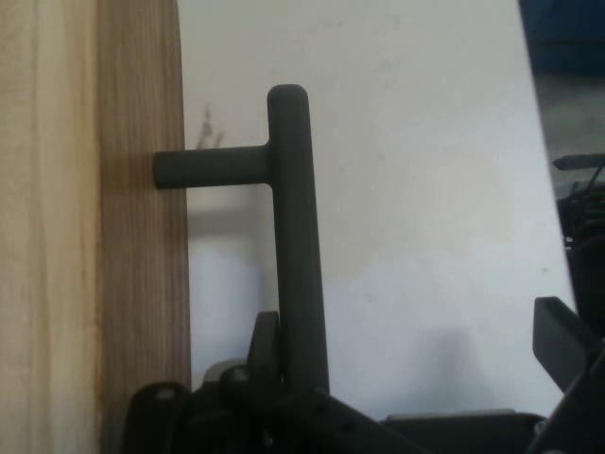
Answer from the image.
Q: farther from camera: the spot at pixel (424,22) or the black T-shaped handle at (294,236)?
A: The spot at pixel (424,22).
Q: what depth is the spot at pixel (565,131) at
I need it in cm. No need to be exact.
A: About 83 cm.
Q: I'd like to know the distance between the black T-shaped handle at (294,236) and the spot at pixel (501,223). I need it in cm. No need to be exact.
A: About 12 cm.
